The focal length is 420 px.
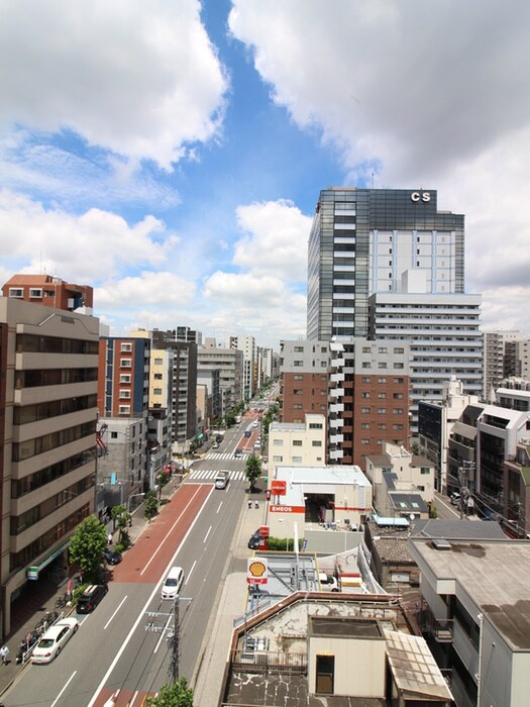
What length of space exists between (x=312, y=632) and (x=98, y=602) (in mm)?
23774

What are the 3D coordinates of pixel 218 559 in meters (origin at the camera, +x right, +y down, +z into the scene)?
(-4.19, 18.52, 37.50)

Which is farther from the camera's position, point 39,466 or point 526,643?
point 39,466

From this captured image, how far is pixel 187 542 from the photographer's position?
134 feet

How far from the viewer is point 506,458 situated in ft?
151

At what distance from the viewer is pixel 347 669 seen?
12.0m

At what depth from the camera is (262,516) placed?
160ft

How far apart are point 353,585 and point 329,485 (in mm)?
18100

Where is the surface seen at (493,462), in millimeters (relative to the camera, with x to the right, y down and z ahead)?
(26692, 12696, 48656)

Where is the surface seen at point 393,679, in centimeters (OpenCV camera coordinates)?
(358, 908, 1160)

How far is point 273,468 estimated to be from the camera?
51.5 metres

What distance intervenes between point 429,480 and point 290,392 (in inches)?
853

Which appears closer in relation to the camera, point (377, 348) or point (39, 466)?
point (39, 466)

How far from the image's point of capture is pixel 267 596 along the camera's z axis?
20.7m

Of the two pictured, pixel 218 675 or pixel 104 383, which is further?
pixel 104 383

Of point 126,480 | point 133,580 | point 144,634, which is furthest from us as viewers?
point 126,480

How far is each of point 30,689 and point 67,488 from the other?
1408 centimetres

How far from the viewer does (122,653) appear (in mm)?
24000

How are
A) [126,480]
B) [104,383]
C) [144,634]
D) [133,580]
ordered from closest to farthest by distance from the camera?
[144,634] → [133,580] → [126,480] → [104,383]

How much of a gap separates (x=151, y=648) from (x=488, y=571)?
19.7m

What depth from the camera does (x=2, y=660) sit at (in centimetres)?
2302

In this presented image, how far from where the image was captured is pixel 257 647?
574 inches

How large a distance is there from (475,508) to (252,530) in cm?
2797
